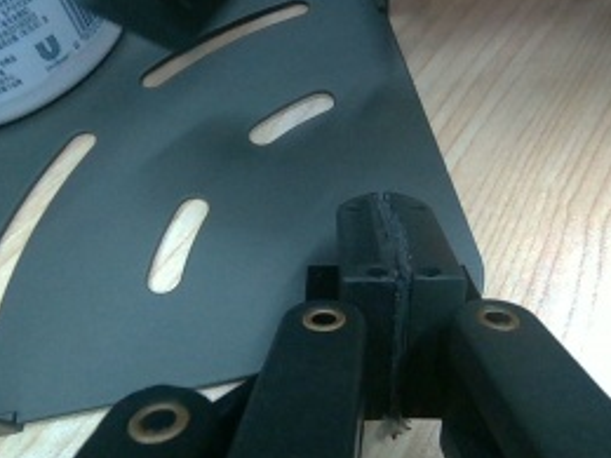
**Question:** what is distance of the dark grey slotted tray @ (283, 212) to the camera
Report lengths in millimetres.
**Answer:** Roughly 123 mm

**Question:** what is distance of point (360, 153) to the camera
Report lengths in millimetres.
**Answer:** Roughly 129 mm

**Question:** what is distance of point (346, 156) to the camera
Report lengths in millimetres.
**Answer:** Roughly 129 mm

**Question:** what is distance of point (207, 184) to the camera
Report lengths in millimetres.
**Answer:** Roughly 129 mm

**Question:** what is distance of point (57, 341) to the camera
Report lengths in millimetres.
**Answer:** Roughly 112 mm

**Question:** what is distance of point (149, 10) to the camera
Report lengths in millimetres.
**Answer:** Roughly 105 mm

